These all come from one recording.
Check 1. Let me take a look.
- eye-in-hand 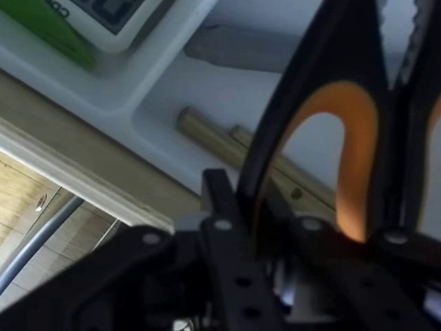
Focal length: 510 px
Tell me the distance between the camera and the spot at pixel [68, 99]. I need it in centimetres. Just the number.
21.9

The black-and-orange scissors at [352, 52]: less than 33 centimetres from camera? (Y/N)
Y

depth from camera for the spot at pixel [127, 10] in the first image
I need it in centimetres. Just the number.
23.7

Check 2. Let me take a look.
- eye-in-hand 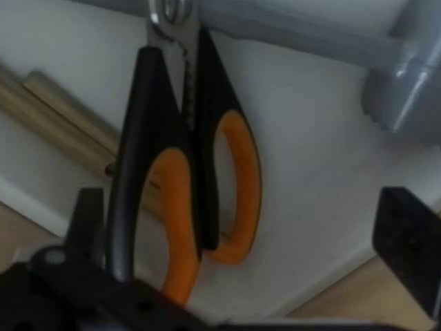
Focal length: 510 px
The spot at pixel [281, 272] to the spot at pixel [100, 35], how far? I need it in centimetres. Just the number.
14.6

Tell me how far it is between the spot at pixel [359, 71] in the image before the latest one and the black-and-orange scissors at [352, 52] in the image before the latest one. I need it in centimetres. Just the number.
0.6

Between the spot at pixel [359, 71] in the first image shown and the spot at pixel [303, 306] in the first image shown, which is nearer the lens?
spot at pixel [303, 306] in the first image shown

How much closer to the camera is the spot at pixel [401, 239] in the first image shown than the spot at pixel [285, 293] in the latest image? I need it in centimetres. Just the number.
13.0

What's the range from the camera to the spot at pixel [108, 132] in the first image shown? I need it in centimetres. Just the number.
23.0

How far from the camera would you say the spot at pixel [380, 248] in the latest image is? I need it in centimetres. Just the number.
16.7

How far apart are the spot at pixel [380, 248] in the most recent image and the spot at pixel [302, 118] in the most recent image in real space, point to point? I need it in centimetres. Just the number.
8.7

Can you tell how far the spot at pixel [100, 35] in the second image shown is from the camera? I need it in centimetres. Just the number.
19.5

